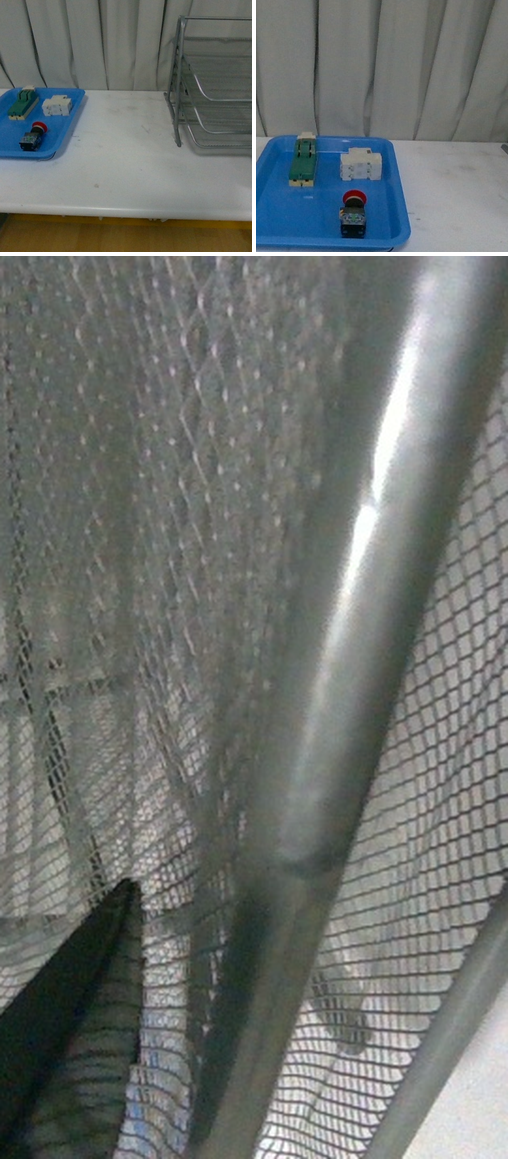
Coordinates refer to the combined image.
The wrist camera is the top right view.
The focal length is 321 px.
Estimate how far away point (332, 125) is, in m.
0.715
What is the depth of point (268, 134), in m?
0.730
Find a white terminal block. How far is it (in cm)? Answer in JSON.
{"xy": [360, 166], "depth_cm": 58.2}
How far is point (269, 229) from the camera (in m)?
0.478
